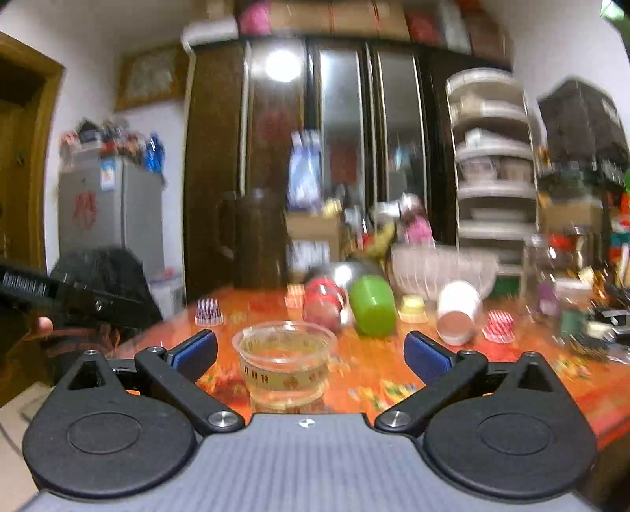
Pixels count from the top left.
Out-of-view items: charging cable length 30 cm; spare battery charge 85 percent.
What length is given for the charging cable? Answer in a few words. 30 cm
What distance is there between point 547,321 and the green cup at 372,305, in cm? 32
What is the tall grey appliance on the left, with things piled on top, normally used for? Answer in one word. Cooling
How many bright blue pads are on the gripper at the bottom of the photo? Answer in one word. Two
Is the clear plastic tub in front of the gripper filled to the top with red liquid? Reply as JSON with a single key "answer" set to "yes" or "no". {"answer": "no"}
